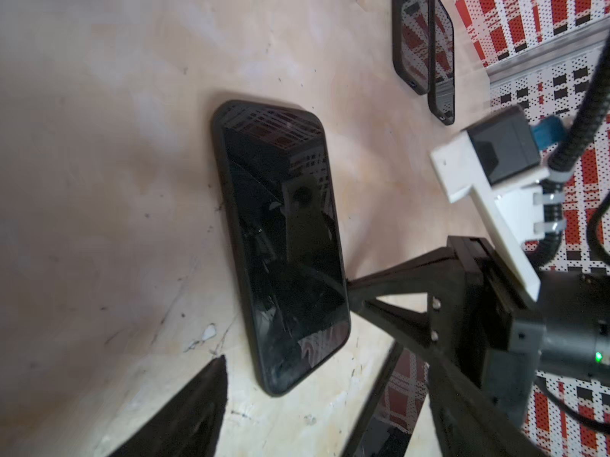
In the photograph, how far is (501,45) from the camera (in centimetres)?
53.8

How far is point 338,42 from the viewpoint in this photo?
0.206 metres

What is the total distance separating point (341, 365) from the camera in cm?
19.1

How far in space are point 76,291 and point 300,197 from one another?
4.20 inches

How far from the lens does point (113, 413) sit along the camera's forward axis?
0.107 meters

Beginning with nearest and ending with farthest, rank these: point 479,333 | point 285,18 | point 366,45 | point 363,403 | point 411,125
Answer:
point 479,333 < point 285,18 < point 363,403 < point 366,45 < point 411,125

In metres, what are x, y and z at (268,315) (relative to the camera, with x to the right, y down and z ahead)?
(-0.019, 0.044, 0.143)

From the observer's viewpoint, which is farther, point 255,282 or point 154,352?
point 255,282

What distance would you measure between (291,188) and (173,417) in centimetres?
11.2

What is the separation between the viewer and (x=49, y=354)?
9.7cm

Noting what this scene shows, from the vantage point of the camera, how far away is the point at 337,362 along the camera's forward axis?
0.189m

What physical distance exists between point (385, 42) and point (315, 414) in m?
0.315

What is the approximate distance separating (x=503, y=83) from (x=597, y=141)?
0.241 metres

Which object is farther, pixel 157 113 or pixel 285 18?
pixel 285 18

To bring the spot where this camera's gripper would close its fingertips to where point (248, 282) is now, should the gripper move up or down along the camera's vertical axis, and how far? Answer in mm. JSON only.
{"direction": "up", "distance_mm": 24}

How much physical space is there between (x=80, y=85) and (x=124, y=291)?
0.246 ft

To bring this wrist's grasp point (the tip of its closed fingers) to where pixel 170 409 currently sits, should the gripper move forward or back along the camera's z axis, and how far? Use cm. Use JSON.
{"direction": "back", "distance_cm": 1.9}

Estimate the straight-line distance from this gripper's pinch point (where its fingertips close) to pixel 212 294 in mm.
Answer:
68

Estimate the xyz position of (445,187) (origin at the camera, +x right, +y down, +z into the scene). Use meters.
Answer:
(0.073, -0.020, 0.126)

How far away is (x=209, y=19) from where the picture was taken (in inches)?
5.43

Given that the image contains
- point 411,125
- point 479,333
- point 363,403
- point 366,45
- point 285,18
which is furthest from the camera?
point 411,125

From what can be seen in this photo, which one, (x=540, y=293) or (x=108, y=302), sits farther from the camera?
(x=540, y=293)

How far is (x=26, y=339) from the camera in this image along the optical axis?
0.307 ft

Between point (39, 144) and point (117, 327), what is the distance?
0.067 meters

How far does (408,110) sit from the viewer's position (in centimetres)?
28.3

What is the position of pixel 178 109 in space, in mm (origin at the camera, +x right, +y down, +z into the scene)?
(-58, -52, 126)

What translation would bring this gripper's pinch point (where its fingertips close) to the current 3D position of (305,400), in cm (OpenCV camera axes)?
(-0.7, 5.3, 7.3)
